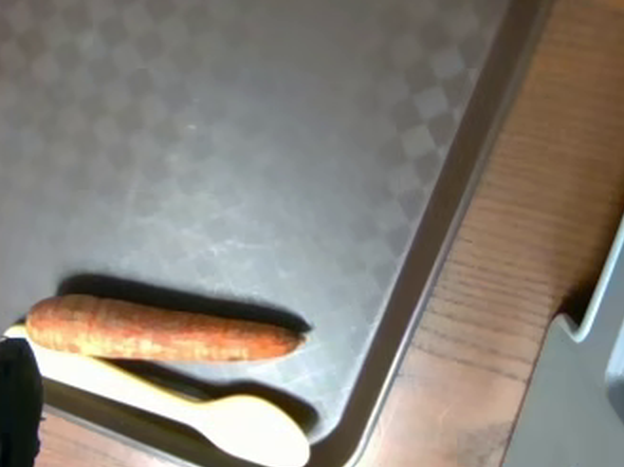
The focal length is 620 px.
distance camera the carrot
275 mm
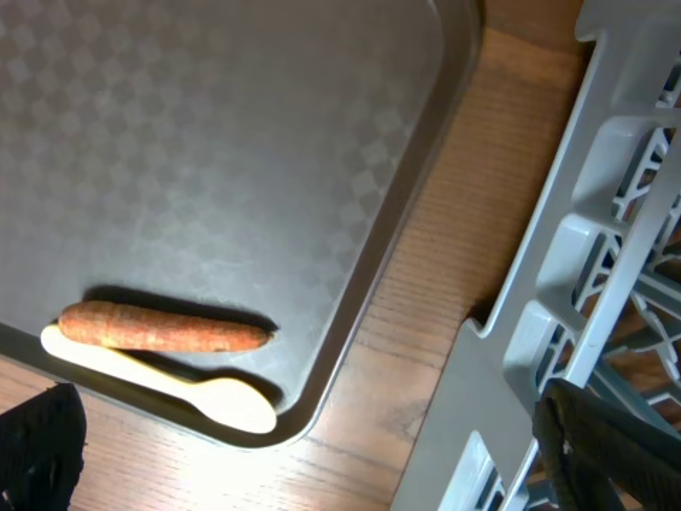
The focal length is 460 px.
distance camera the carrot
267 mm
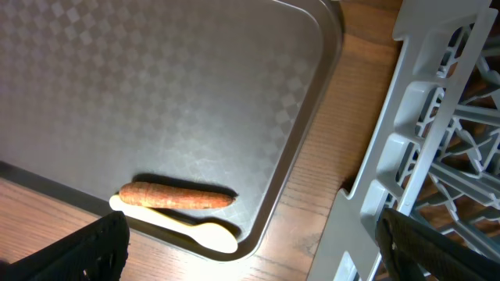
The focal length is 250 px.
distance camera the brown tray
269 mm
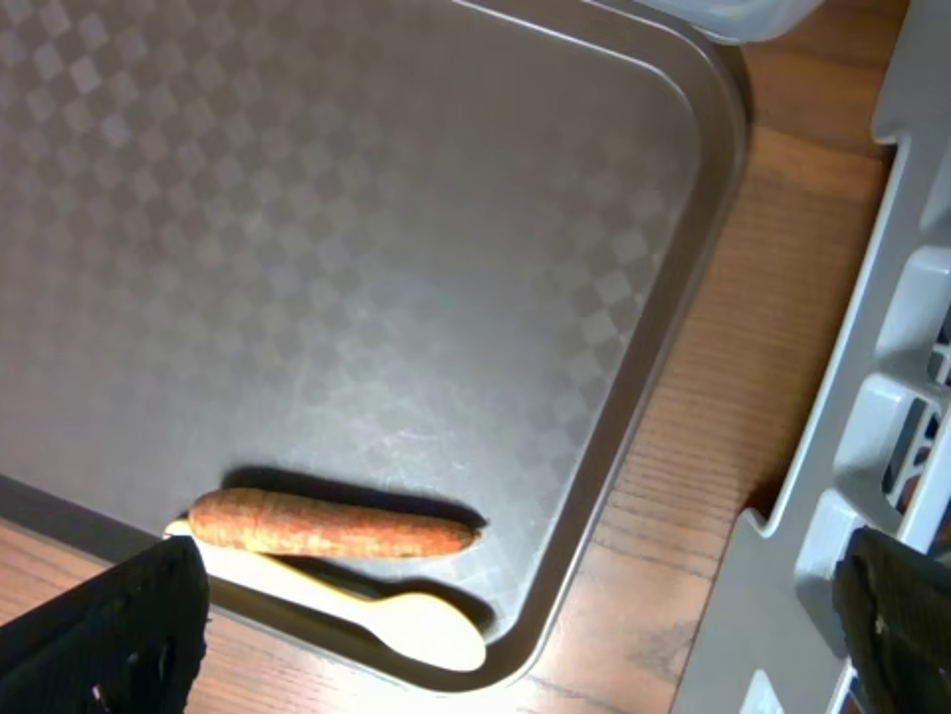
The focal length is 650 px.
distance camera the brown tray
273 mm
